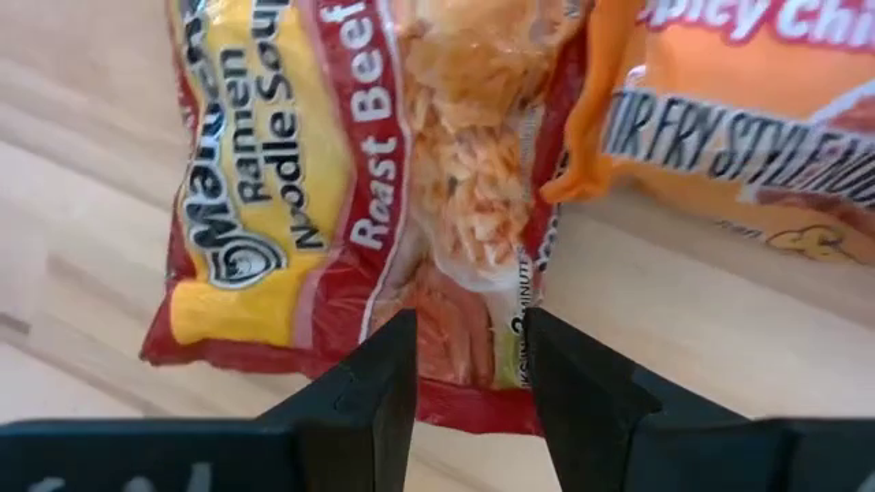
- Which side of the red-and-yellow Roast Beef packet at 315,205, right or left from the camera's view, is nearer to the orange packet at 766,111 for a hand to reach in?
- right
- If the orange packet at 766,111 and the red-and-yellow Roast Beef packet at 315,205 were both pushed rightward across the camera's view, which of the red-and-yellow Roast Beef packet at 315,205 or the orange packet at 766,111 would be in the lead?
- the orange packet
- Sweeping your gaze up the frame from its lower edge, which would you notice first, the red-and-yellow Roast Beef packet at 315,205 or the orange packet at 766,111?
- the red-and-yellow Roast Beef packet
